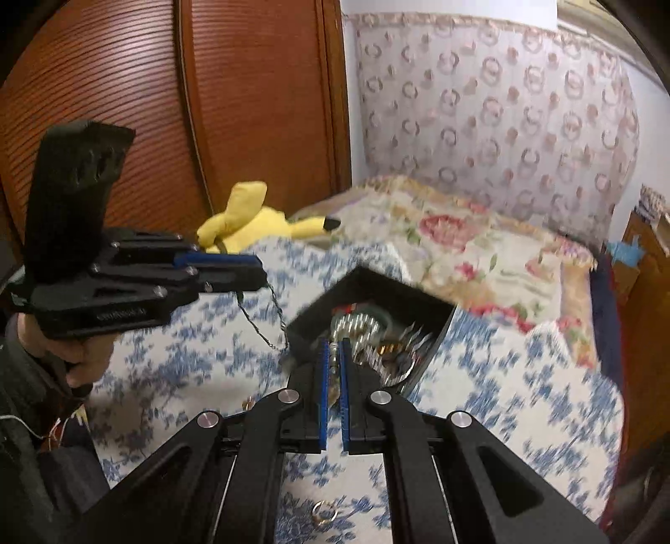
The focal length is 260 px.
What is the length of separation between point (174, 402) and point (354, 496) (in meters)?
0.223

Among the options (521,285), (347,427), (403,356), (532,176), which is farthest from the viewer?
(532,176)

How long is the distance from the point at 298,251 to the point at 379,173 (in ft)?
6.656

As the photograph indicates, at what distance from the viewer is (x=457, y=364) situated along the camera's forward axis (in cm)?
25.3

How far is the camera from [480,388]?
0.741 ft

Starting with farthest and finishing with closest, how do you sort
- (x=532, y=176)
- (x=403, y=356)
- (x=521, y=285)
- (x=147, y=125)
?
(x=532, y=176)
(x=521, y=285)
(x=147, y=125)
(x=403, y=356)

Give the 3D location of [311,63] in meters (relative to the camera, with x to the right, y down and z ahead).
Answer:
(-0.102, -1.032, 0.889)

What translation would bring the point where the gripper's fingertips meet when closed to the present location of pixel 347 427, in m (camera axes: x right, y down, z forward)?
(0.003, 0.008, -0.059)

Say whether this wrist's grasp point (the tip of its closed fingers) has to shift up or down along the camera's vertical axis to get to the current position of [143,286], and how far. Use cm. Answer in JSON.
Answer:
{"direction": "up", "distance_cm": 3.5}

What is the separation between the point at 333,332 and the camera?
275 mm

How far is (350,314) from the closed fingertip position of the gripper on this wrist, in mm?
179

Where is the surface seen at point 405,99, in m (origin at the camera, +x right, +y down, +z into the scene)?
(0.571, -1.448, 1.607)

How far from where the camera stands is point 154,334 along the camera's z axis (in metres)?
0.321

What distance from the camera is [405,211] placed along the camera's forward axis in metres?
1.152

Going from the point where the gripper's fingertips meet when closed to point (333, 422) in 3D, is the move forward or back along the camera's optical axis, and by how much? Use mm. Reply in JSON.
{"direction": "forward", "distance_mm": 91}

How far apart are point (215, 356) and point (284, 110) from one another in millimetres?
1045

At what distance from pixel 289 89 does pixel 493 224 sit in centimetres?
111.7

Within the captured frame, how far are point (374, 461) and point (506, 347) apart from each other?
20.2 cm

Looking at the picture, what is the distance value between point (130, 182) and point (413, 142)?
1.956 m

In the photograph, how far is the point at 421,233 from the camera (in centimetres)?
100.1

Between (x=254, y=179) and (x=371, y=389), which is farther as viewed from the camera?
(x=254, y=179)

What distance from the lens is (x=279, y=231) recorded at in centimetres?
73.1

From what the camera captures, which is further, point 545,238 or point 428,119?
point 428,119

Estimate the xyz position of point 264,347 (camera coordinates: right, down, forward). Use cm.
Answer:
(-8.4, 7.8, 29.7)

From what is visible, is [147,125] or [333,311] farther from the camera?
[147,125]

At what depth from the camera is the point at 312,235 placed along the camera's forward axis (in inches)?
30.62

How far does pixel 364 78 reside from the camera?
1669mm
